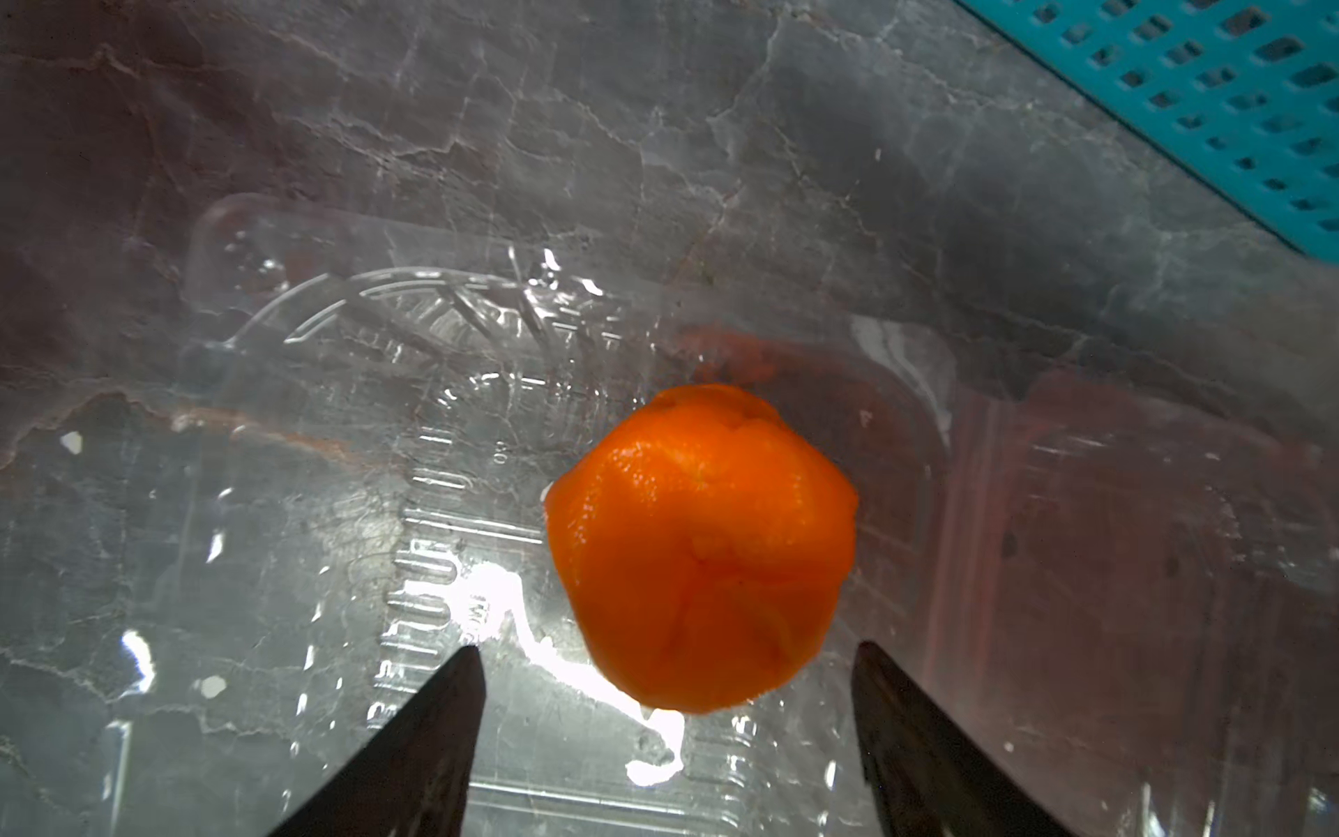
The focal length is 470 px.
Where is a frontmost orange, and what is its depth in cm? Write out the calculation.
Location: (704, 515)
Edges: (591, 654), (816, 449)
Size in pixels = √((816 - 591)² + (654 - 449)²) = 304 px
Actual size ≈ 6.6 cm
Depth = focal length × actual size / size in pixels = 470 × 6.6 / 304 = 10.2 cm
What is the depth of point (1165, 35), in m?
0.121
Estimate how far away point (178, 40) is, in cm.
14.7
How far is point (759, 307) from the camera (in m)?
0.155
